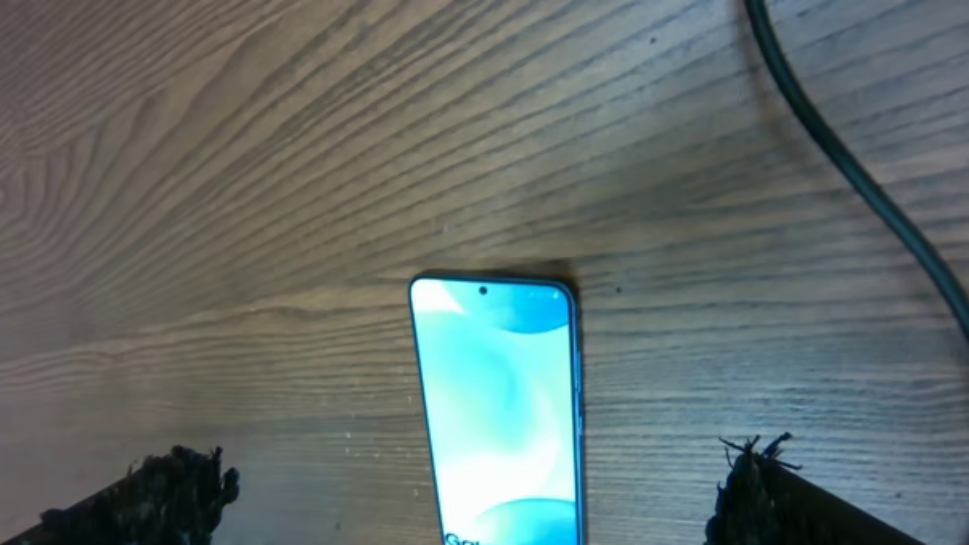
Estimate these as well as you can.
- Gripper aimed at the phone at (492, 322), within 2 cm?
A: Yes
B: No
- B
- What's the z-distance of the phone from the camera?
A: 7.9 cm
B: 21.9 cm
C: 36.4 cm
D: 13.2 cm
- B
